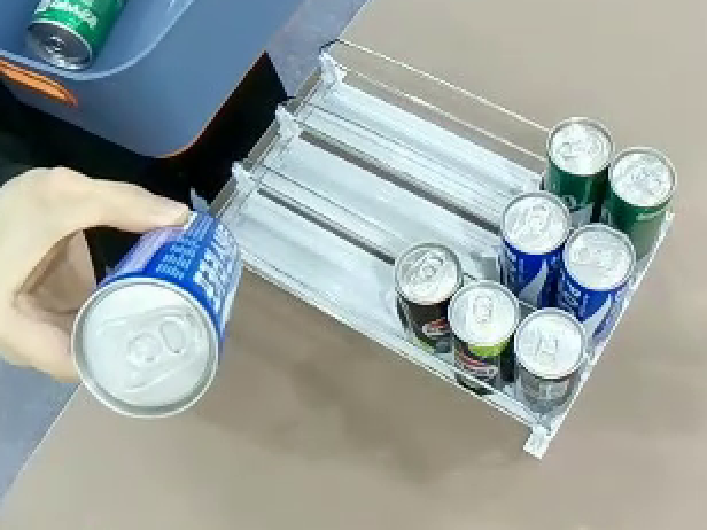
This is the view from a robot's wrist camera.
Is the spot at pixel (x=416, y=283) in front of the spot at pixel (x=63, y=388), as seen from the camera? Yes
So is the spot at pixel (x=538, y=56) further from the camera than 100 centimetres, would you say? No
From the viewpoint of this shot, is the spot at pixel (x=350, y=12) under 100 centimetres away? No
Depth of the spot at pixel (x=111, y=421) from the viewer? About 73.0 centimetres
So how far away from us is the spot at pixel (x=90, y=460) in this picture? About 71.8 centimetres
Depth to the spot at pixel (x=230, y=478), please. About 69.3 centimetres
